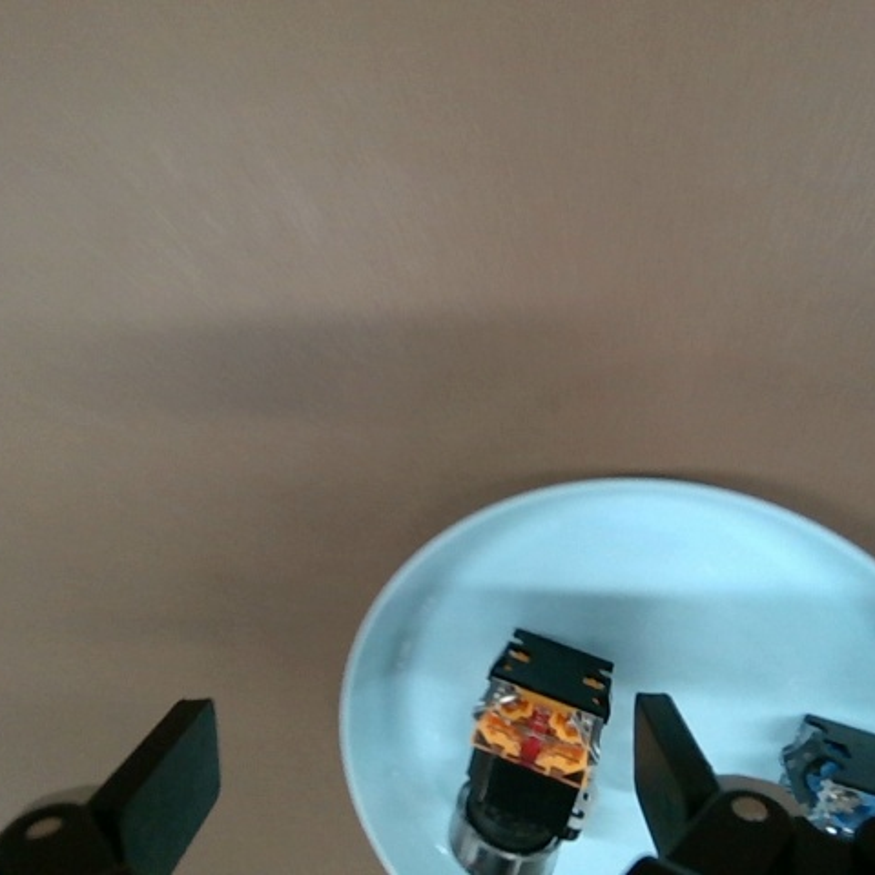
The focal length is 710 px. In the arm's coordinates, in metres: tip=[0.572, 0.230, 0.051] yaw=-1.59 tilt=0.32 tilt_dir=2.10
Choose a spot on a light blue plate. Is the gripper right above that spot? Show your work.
Light blue plate: pixel (722, 602)
Going straight down, the gripper lands at: (494, 599)
Gap right in the image ≈ 0.067 m
Gap up in the image ≈ 0.006 m
Image right, in the arm's axes = (cos(yaw), sin(yaw)) = (cos(-1.59), sin(-1.59)) = (-0.019, -1.000)
Image up, in the arm's axes = (-sin(yaw), cos(yaw)) = (1.000, -0.019)
Move = gap right × image right + gap up × image up = 0.067 × (-0.019, -1.000) + 0.006 × (1.000, -0.019) = (0.005, -0.067) m
Goal = tip + move = (0.572, 0.230) + (0.005, -0.067) = (0.577, 0.163) m
Length of the move = √(0.005² + (-0.067)²) = 0.067 m
Lined up (within 0.02 m)? 0.067 ≥ 0.02, so no
